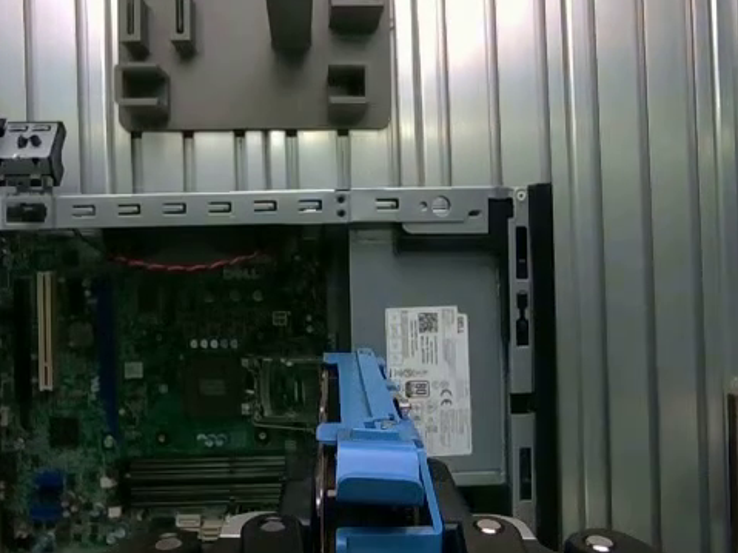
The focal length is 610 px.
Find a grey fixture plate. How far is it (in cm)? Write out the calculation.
Position in the image: (253, 45)
Edges: (119, 3), (389, 3)
Span in pixels = 389 - 119 = 270 px
Actual span ≈ 19.7 cm
Distance = focal length · actual span / span in pixels = 610 · 19.7 / 270 = 44.5 cm
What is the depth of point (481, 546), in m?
0.10
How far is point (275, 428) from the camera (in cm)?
45.1
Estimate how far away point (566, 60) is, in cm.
47.6
